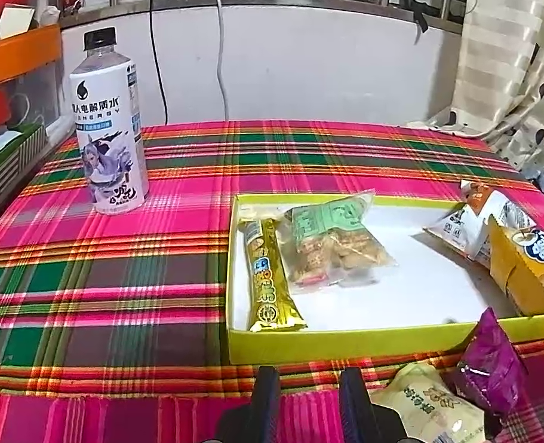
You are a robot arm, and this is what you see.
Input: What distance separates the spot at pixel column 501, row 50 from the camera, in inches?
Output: around 21.7 inches
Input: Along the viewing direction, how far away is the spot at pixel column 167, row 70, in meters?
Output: around 0.714 meters
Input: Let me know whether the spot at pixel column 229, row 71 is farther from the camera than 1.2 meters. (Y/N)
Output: N
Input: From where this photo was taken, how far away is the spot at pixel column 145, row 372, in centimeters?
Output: around 20.9 centimeters
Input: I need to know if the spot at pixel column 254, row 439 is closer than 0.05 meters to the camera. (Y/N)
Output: N
